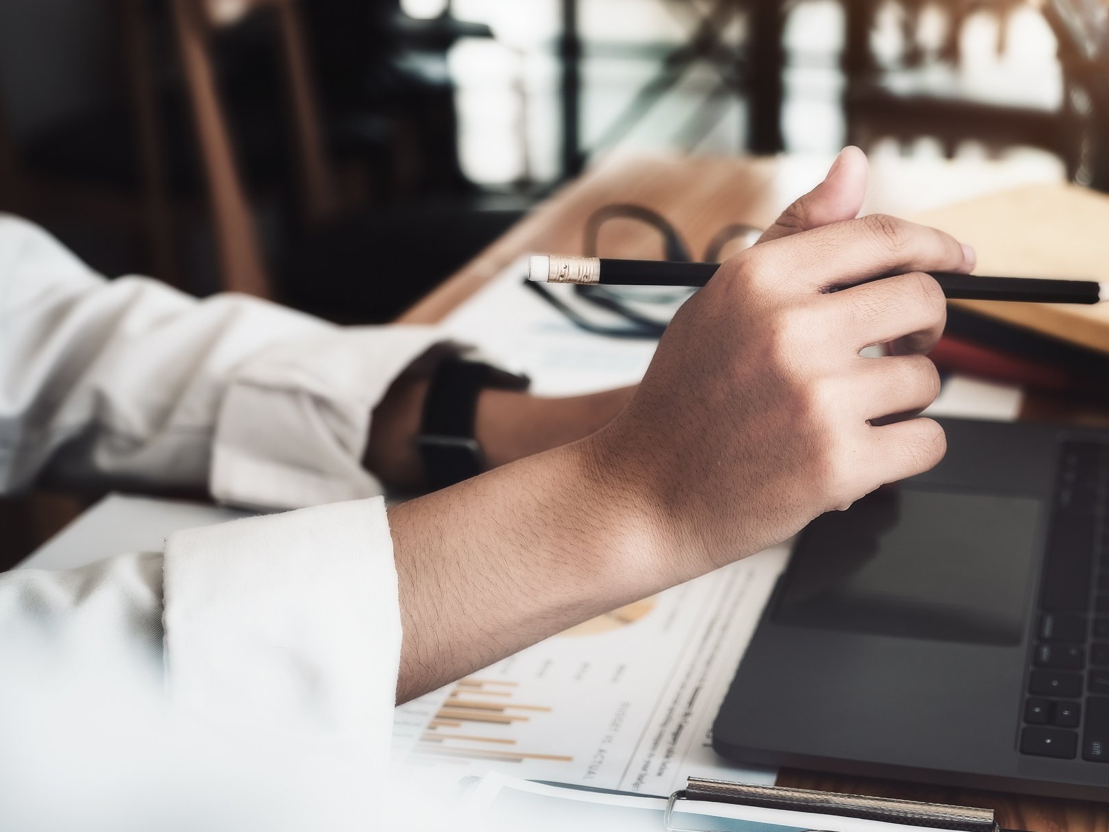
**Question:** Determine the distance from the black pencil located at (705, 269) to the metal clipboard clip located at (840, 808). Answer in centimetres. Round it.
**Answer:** 16 centimeters

